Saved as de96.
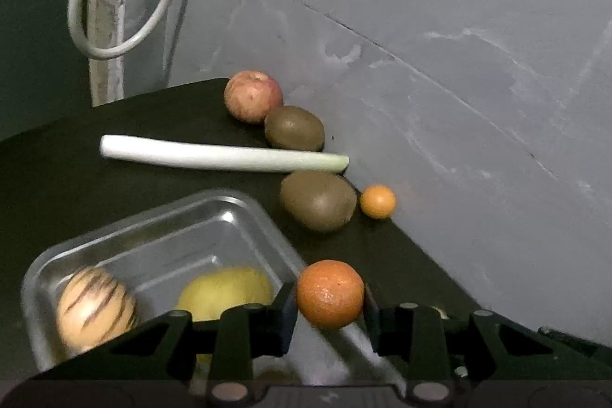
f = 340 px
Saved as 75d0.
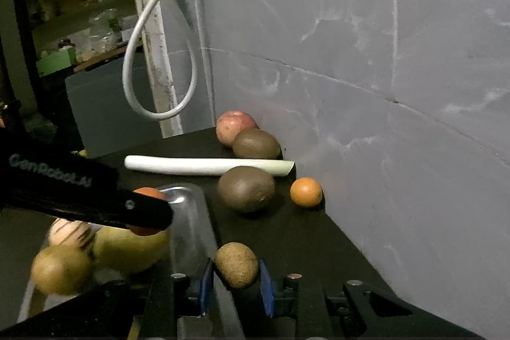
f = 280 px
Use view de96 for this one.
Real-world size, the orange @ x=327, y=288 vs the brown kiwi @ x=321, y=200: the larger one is the brown kiwi.
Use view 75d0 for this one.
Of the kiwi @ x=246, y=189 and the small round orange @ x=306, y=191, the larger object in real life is the kiwi.
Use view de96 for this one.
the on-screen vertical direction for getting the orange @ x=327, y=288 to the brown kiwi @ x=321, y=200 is up
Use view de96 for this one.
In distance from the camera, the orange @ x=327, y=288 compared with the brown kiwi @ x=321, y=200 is closer.
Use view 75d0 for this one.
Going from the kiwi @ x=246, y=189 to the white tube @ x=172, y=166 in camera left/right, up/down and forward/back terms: 4 inches to the left, 1 inch up and 4 inches forward.
